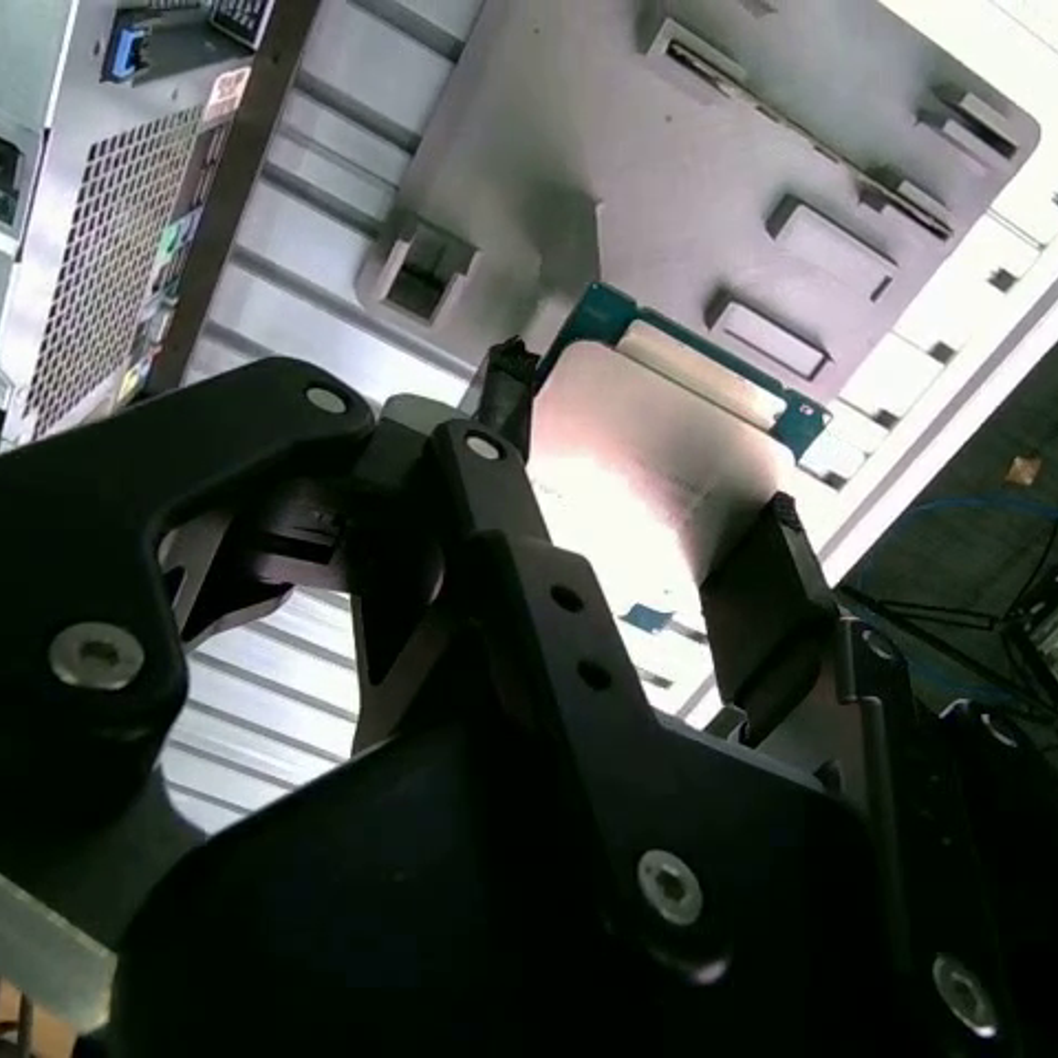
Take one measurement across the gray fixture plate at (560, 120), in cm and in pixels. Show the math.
True span ≈ 23.5 cm
Edges: (417, 155), (982, 213)
Span in the image = √((982 - 417)² + (213 - 155)²) = 568 px
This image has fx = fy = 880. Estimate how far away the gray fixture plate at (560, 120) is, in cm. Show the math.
Distance = focal length × true span / span in the image = 880 × 23.5 / 568 = 36.4 cm
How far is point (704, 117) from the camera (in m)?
0.344
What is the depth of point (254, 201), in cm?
36.1
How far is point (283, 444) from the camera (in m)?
0.099
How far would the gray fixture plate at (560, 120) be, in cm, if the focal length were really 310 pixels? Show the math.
Distance = focal length × true span / span in the image = 310 × 23.5 / 568 = 12.8 cm
